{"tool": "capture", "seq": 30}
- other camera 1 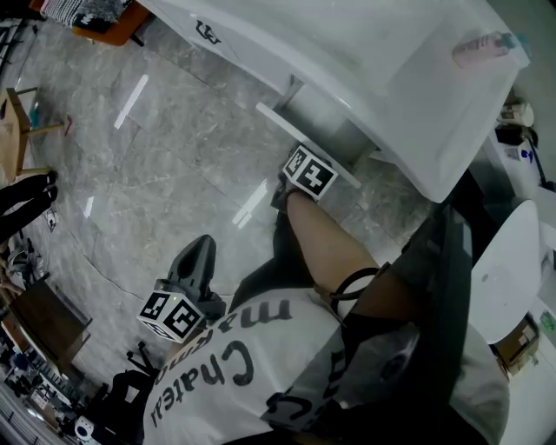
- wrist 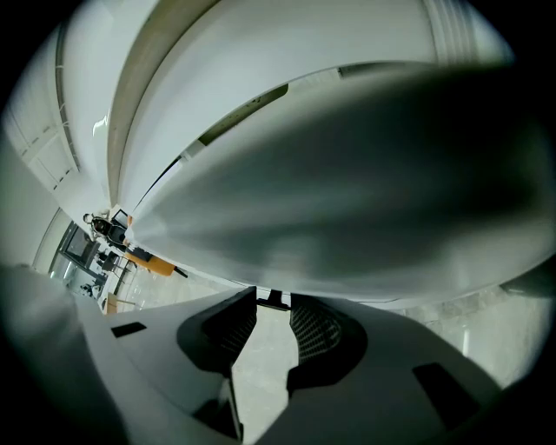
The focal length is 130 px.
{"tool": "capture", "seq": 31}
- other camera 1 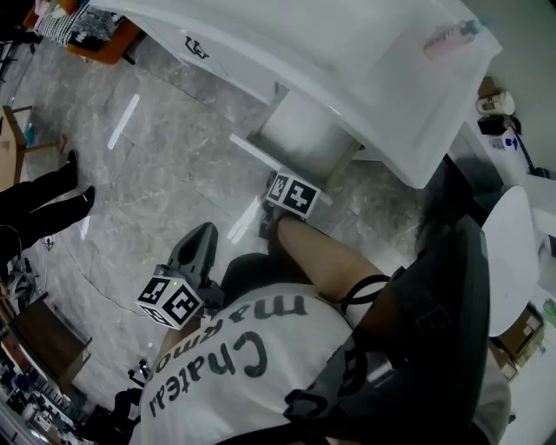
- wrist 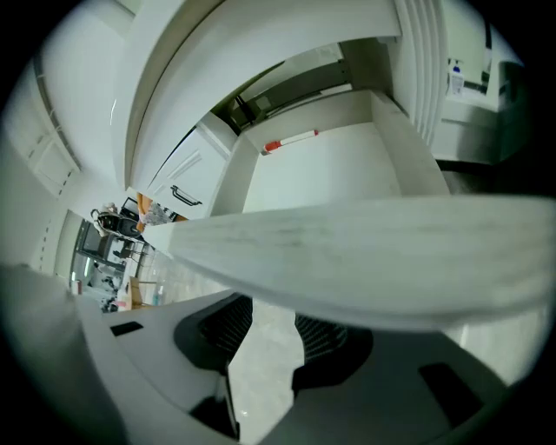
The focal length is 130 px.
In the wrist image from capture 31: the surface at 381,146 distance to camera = 136 mm.
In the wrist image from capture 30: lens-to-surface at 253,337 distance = 529 mm.
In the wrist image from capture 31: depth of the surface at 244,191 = 237 mm.
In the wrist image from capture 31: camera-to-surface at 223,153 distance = 219 mm.
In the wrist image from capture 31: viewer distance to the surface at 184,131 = 173 mm.
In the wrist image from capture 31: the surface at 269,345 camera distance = 546 mm.
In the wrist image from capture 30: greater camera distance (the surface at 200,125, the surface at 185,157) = The surface at 185,157.
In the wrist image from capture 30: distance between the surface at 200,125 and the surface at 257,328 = 766 mm.
